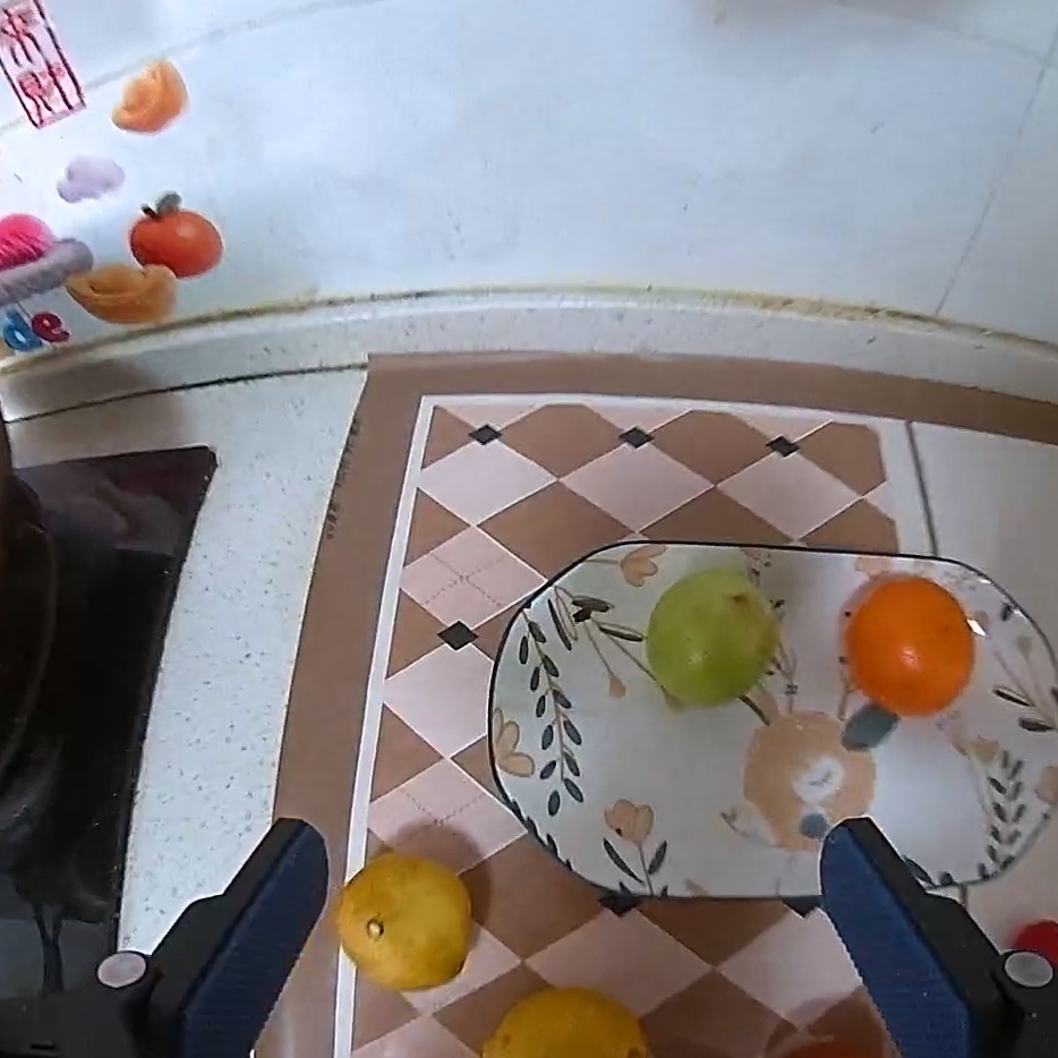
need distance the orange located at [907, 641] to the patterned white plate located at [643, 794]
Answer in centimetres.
13.2 cm
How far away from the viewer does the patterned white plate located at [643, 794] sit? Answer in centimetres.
29.6 cm
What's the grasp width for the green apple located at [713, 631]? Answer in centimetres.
5.4 cm
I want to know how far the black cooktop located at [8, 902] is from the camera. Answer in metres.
0.282 m
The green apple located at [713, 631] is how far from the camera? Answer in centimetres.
26.3 cm
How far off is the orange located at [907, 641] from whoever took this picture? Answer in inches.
10.5 in
